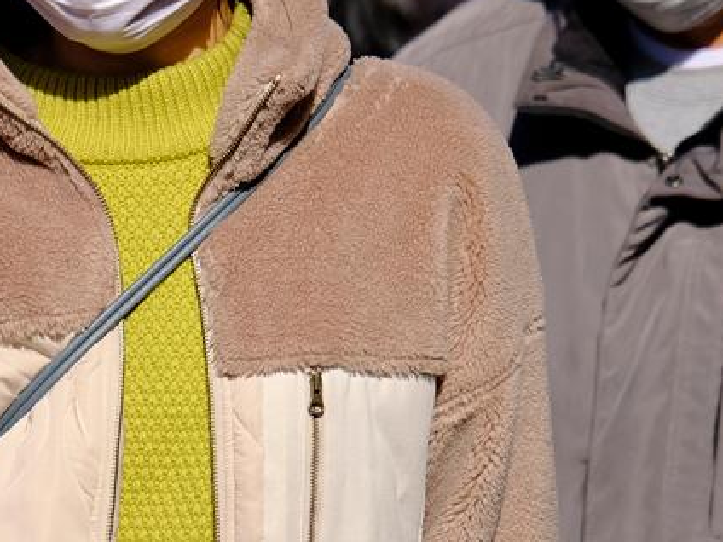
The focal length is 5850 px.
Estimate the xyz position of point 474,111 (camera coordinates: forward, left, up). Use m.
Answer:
(7.22, -0.14, 0.20)

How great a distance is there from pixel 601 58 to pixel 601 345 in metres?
0.57

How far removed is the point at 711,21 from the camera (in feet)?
29.5

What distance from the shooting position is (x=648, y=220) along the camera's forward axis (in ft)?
27.6

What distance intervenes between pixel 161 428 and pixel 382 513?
276 millimetres

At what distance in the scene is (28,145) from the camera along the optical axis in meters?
6.94

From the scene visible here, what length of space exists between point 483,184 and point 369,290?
0.88 ft

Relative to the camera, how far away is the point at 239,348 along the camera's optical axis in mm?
6775

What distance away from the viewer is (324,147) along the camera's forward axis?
7.07 m

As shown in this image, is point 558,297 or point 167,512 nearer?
point 167,512

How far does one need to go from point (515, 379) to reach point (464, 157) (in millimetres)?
282

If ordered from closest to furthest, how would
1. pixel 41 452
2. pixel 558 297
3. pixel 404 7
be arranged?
pixel 41 452
pixel 558 297
pixel 404 7

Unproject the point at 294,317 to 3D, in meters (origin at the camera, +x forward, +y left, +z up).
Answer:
(6.80, 0.08, -0.05)

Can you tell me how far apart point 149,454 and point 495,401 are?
443 millimetres

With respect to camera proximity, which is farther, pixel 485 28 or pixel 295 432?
pixel 485 28

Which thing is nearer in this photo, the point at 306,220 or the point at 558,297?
the point at 306,220

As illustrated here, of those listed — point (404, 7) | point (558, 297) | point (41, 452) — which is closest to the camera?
point (41, 452)

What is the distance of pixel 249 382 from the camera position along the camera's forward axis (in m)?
6.75

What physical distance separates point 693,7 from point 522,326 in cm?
191

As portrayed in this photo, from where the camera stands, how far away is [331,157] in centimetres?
705

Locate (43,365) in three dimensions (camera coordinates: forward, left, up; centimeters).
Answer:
(679, 37, -11)

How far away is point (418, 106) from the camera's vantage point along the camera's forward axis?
714cm

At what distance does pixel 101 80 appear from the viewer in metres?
7.21
